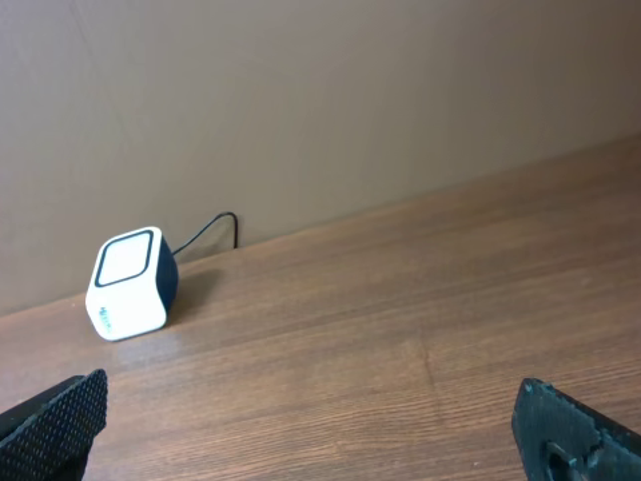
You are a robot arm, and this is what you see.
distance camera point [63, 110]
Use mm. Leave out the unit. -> 559
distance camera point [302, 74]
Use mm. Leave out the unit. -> 552
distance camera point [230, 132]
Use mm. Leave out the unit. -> 582
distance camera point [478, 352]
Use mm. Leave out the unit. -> 341
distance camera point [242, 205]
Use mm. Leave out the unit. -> 629
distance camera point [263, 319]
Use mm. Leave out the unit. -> 466
